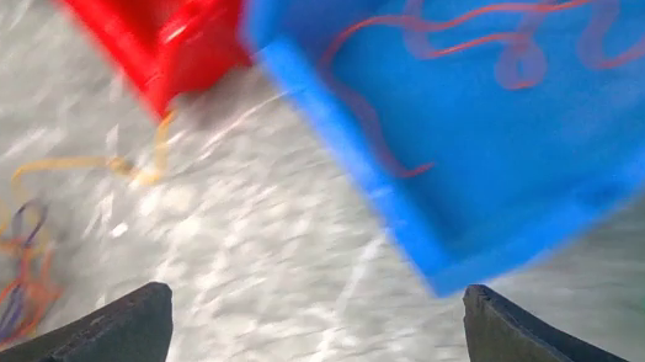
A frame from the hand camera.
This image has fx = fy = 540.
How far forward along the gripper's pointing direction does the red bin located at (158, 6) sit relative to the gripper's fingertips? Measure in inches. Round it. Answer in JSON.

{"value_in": 8}

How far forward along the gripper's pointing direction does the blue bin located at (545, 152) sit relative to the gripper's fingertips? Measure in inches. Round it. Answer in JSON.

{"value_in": 5}

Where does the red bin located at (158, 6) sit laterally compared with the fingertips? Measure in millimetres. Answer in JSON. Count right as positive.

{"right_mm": -99}

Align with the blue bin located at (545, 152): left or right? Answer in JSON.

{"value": "right"}

